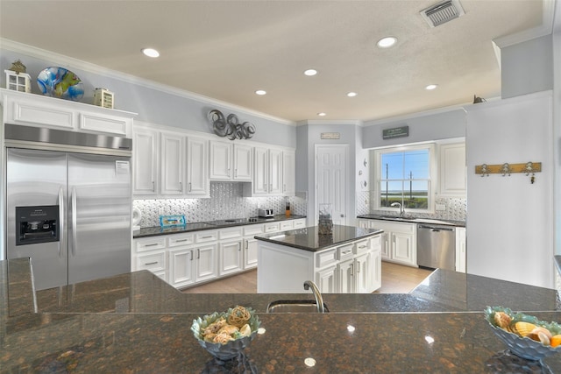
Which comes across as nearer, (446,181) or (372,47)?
(372,47)

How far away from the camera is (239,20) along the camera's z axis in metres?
2.23

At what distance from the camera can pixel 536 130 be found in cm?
217

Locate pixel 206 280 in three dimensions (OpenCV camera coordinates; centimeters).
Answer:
(-110, 139, 388)

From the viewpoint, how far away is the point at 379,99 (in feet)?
13.9

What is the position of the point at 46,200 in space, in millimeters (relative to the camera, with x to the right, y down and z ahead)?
(-2168, 122, 2418)

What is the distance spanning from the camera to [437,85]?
3639 millimetres

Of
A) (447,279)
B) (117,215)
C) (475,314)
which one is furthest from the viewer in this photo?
(117,215)

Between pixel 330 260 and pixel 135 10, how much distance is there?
2793 mm

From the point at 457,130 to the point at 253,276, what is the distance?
14.1 ft

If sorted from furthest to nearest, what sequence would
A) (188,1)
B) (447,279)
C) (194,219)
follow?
(194,219) → (188,1) → (447,279)

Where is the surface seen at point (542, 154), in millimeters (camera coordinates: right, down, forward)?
(2157, -267, 2148)

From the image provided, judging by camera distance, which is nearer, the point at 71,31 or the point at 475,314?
the point at 475,314

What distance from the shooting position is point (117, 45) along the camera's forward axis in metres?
2.63

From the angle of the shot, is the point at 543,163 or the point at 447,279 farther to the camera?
the point at 543,163

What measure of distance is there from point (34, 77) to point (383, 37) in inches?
140

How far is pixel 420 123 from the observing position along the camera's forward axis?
16.3ft

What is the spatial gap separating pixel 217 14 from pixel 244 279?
3.52 metres

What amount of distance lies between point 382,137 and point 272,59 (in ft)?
11.1

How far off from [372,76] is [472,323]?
10.5 ft

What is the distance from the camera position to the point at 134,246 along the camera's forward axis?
3.15 metres

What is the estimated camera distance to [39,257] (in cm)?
239

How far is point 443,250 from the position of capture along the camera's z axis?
4.42 metres
